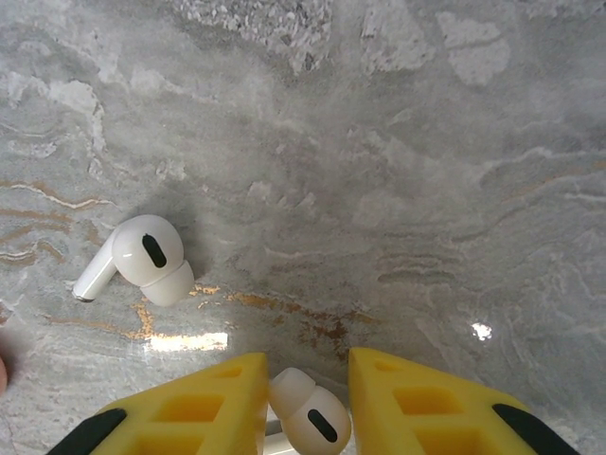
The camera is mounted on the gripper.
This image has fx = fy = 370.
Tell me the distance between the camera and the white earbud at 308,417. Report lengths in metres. Its depth is about 0.084 m.
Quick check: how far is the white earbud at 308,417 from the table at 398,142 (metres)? Straight line: 0.065 m.
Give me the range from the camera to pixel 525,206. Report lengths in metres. 0.081 m.
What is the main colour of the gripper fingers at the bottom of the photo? Yellow
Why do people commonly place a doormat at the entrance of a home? A doormat allows people to wipe dirt and moisture from their shoes before they enter.
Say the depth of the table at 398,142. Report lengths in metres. Estimated at 0.081 m.
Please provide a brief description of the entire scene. Two white earbuds rest on a grey, marble-patterned surface with white and golden-brown veining. One lies towards the left, while the other is at the bottom between two yellow gripper fingers. Bright reflections of light are visible on the glossy surface.
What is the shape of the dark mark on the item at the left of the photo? An elongated oval
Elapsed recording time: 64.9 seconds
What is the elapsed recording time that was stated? The stated elapsed recording time is 64.9 seconds.
